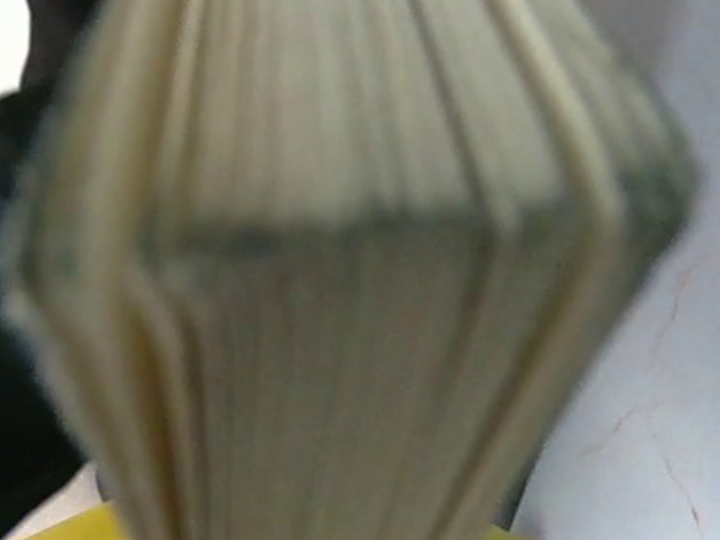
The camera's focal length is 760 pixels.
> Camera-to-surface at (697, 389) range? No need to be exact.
Maybe 25 centimeters.
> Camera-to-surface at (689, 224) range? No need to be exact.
Maybe 24 centimeters.
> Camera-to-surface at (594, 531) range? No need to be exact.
Maybe 29 centimeters.
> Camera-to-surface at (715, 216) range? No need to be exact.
Maybe 24 centimeters.
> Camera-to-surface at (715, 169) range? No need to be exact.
Maybe 23 centimeters.
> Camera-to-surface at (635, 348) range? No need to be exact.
Maybe 27 centimeters.
